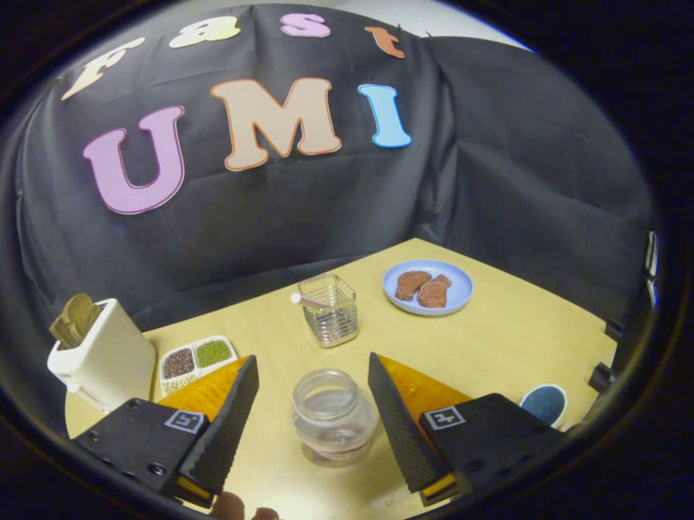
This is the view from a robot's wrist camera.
How far back from the lens is the wooden table at 502,339? A rough figure will do. 323 mm
